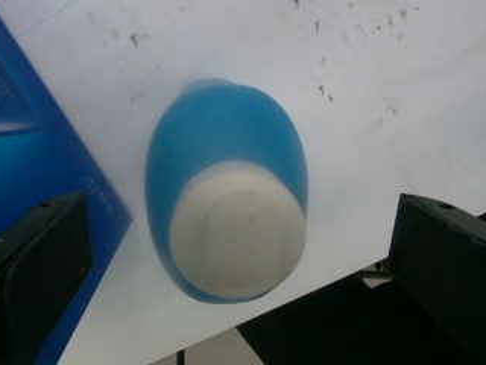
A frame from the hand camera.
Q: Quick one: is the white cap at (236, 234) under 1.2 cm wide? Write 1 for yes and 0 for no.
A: 0
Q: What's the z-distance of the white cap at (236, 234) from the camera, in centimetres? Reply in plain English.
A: The white cap at (236, 234) sits 7 cm from the camera.
